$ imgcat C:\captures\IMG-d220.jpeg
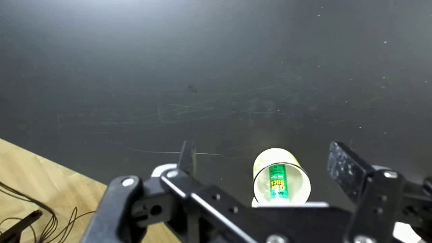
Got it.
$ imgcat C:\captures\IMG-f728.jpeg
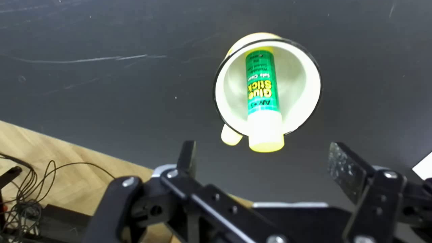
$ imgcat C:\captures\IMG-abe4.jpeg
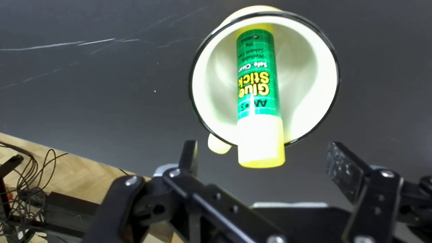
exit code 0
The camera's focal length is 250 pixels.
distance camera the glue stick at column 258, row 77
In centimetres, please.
16.7
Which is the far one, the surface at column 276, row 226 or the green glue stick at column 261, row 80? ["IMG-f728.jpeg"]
green glue stick at column 261, row 80
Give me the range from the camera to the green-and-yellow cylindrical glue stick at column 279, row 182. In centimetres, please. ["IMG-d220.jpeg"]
41.8
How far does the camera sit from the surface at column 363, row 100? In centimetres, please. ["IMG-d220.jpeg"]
44.5
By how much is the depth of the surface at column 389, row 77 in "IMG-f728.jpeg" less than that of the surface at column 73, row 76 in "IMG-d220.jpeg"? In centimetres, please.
20.1
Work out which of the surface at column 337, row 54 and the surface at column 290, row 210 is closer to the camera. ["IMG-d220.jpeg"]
surface at column 290, row 210
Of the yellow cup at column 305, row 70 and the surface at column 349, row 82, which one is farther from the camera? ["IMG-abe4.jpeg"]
surface at column 349, row 82
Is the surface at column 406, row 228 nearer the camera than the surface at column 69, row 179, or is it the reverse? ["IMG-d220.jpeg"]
surface at column 406, row 228
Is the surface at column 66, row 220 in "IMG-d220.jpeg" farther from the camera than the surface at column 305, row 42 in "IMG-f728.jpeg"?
Yes
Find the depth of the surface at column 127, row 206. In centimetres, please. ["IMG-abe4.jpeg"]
9.2
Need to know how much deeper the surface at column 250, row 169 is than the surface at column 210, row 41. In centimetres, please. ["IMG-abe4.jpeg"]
16.5
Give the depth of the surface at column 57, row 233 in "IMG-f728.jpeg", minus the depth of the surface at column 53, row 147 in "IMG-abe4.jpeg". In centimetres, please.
114.6
